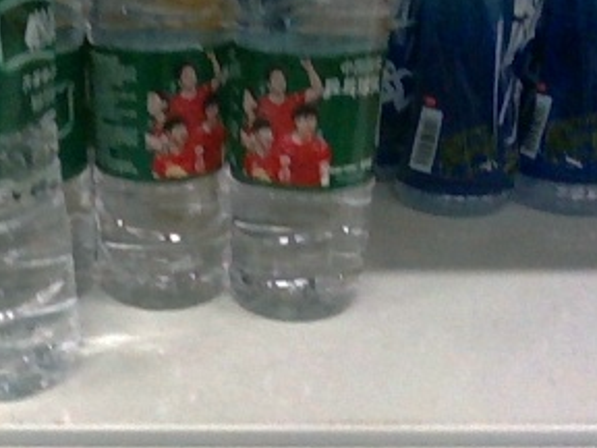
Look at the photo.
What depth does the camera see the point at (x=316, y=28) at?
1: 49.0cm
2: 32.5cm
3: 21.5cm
2
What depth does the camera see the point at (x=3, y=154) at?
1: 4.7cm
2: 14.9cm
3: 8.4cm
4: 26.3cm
4
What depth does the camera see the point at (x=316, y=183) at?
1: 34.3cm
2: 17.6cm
1
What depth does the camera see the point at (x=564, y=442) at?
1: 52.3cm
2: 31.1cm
2
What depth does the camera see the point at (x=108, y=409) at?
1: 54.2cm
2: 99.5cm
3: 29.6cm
3
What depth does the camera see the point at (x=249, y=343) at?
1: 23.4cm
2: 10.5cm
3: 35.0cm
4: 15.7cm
3
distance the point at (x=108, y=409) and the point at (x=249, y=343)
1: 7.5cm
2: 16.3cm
1
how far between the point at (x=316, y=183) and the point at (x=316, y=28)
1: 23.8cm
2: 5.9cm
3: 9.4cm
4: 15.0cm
2
